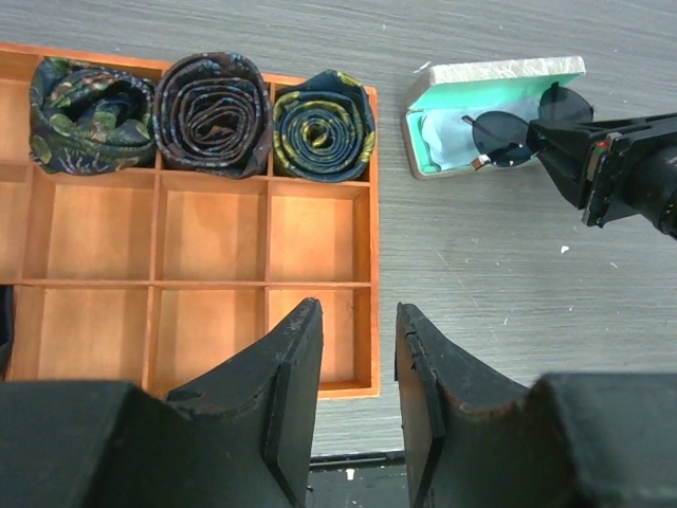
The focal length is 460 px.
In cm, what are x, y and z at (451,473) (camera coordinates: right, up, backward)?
(1.5, -3.0, -6.1)

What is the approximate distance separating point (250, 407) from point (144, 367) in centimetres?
29.9

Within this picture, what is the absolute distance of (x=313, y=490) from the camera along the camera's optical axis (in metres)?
0.384

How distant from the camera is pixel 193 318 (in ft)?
1.253

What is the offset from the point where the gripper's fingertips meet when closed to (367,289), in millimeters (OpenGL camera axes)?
(18, -10, -229)

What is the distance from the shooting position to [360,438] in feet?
1.310

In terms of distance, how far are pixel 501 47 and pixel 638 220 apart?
24.6 cm

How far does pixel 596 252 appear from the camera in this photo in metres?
0.475

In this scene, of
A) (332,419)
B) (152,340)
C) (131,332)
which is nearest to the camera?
(152,340)

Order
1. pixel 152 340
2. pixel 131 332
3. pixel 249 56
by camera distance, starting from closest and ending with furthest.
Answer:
pixel 152 340 < pixel 131 332 < pixel 249 56

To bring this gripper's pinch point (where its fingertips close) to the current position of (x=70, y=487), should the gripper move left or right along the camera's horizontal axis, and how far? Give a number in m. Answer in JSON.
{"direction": "left", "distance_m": 0.024}

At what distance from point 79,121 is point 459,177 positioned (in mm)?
326

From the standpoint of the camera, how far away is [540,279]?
1.497 feet

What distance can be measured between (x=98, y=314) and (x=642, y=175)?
1.397 feet

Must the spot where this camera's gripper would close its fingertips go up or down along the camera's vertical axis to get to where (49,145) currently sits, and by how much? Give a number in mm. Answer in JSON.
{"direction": "up", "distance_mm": 90}

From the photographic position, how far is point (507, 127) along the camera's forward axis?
0.395m

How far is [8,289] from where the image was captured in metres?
0.312

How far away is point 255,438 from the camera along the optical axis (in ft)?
0.201

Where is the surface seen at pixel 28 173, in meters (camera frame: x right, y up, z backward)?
(-0.217, 0.057, -0.331)

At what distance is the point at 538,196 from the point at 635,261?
0.447 feet

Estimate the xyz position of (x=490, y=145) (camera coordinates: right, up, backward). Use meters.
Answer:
(0.133, 0.095, -0.392)

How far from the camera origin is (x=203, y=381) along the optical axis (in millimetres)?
83

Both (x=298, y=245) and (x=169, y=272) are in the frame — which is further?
(x=298, y=245)

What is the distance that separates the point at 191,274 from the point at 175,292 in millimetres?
20

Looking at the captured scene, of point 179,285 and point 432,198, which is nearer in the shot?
point 179,285

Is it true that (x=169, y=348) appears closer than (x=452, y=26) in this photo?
Yes

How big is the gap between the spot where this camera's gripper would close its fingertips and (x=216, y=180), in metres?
0.253
